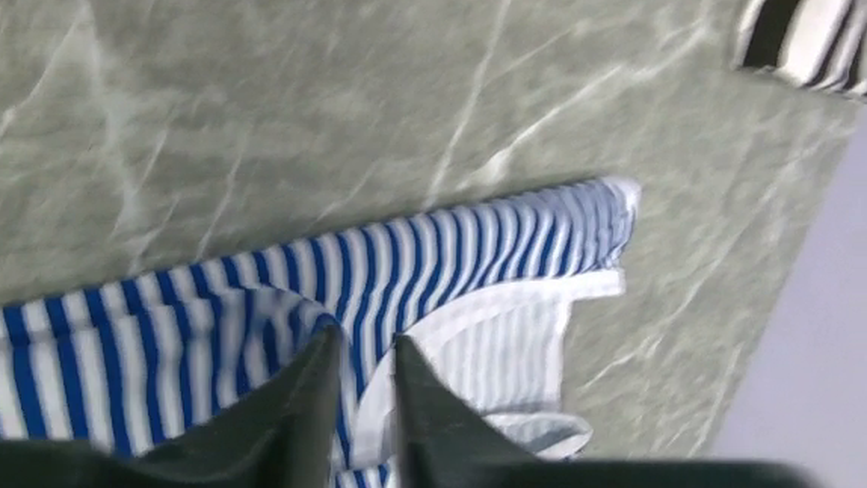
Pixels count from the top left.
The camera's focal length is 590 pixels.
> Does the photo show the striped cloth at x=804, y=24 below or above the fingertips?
Above
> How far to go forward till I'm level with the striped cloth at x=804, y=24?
19.9 centimetres
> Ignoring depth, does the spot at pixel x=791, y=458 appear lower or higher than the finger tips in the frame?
Lower
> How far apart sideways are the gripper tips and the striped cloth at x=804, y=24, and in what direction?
Right 20.8 centimetres
